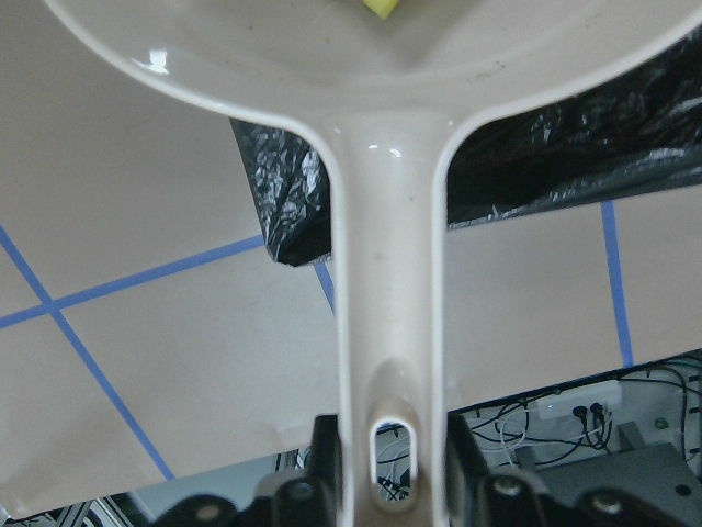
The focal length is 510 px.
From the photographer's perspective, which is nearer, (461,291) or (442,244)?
(442,244)

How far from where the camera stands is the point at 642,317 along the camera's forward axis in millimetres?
450

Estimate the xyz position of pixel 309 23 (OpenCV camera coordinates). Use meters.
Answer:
(-0.015, -0.087, 0.183)

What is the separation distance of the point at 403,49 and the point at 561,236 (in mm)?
283

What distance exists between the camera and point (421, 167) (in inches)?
5.27

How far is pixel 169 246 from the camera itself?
0.419 meters

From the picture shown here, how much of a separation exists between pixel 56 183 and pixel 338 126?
0.342 meters

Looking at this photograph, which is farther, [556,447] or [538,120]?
[556,447]

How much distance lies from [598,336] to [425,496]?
1.226 ft

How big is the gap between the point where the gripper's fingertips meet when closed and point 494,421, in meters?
1.321

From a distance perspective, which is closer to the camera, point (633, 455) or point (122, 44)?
point (122, 44)

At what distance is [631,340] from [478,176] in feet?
0.866

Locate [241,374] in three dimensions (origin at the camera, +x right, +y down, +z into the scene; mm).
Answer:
(-103, 103, 477)

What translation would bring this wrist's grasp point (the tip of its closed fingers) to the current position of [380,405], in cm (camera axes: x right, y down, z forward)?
(-0.4, -1.8, -1.7)

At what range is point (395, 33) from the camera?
18.5 cm

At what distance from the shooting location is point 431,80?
175 millimetres

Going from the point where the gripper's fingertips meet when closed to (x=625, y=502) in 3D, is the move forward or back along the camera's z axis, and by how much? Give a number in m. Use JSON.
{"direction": "back", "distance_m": 0.057}

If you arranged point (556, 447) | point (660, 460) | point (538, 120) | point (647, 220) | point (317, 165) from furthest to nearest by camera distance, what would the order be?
point (556, 447) > point (660, 460) > point (647, 220) > point (538, 120) > point (317, 165)

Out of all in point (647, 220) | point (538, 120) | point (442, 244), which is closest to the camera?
point (442, 244)

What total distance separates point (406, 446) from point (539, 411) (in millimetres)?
1328

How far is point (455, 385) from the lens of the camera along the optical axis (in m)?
0.482

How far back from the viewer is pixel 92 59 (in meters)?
0.354

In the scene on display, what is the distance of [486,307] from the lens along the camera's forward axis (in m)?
0.444

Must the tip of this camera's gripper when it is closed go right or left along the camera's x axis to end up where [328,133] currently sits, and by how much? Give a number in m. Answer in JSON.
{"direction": "left", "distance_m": 0.019}

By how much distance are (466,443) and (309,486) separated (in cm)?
4.7

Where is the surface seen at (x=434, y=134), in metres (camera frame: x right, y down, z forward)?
(0.022, -0.035, 0.135)

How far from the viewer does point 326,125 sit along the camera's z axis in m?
0.138
